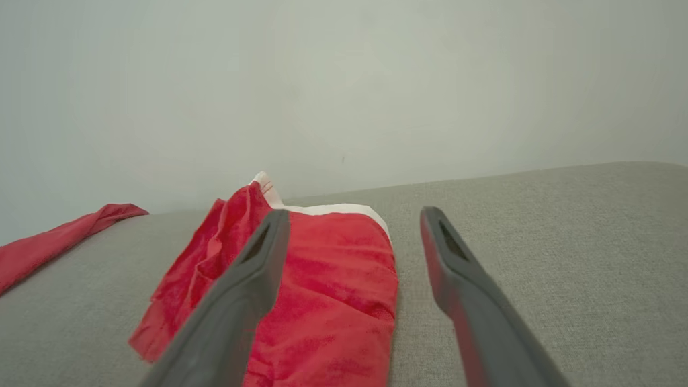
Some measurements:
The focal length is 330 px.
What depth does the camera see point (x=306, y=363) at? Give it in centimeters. 18 cm
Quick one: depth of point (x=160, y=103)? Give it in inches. 26 in
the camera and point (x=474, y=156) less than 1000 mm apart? yes
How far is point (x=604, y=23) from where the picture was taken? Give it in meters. 0.46 m
